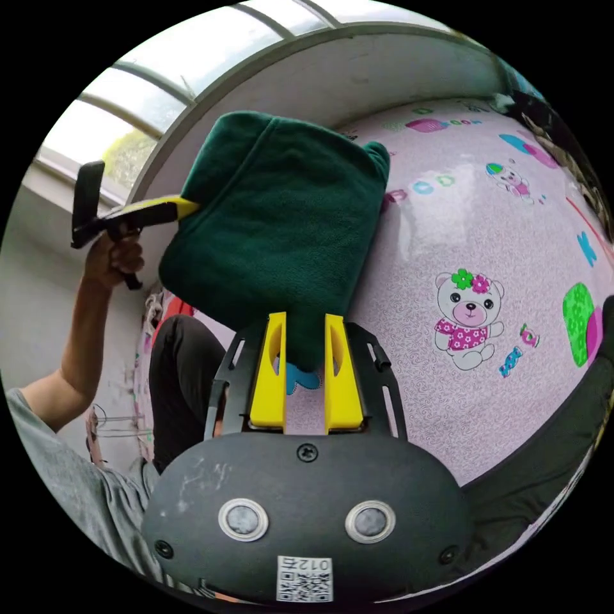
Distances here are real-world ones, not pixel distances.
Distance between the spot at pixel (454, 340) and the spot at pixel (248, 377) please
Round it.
roughly 25 centimetres

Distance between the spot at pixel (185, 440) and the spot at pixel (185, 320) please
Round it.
roughly 24 centimetres

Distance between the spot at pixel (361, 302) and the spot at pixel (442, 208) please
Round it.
roughly 24 centimetres

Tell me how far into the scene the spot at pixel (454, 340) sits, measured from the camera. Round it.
Close to 19 centimetres.

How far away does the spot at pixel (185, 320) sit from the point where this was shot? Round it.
Close to 33 centimetres.

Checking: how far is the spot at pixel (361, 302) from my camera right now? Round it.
I'd estimate 28 centimetres.

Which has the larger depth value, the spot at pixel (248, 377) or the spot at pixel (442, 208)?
The spot at pixel (442, 208), I'd say.

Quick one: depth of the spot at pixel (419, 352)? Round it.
Approximately 21 centimetres.

